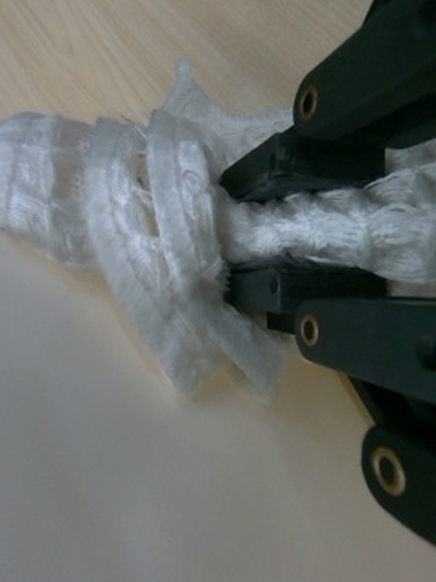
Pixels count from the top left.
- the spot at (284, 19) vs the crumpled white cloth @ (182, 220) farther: The spot at (284, 19).
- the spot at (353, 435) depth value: 16.4 cm.
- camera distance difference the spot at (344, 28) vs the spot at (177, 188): 6.0 cm.
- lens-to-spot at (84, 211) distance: 9.7 cm.
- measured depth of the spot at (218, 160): 10.3 cm.
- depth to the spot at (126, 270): 9.2 cm.
